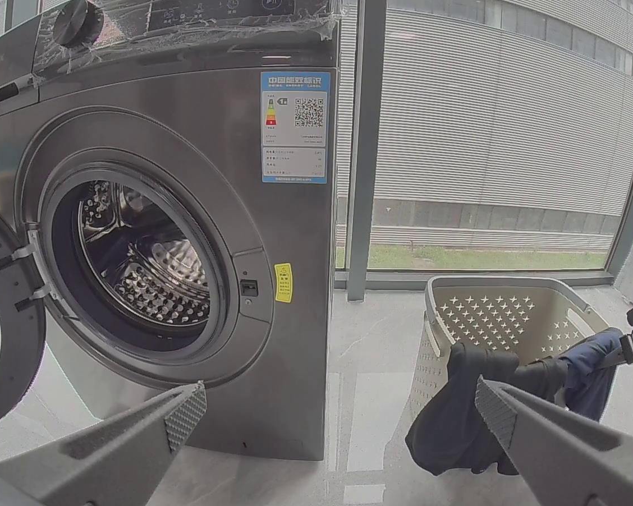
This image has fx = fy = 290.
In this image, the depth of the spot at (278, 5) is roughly 20.8 centimeters.
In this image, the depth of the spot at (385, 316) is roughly 104.4 centimeters.
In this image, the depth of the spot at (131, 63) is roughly 24.0 centimeters.
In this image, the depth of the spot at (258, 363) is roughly 41.3 centimeters.
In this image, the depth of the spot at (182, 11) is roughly 21.3 centimeters.
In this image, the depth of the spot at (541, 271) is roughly 119.8 centimeters.
